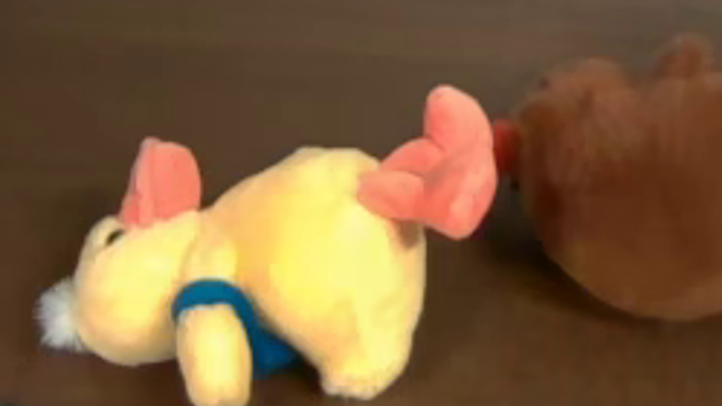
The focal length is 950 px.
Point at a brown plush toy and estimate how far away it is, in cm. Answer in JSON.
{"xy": [648, 160], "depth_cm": 32.8}
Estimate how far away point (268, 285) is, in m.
0.283
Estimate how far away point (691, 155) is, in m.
0.325
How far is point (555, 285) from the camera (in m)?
0.364
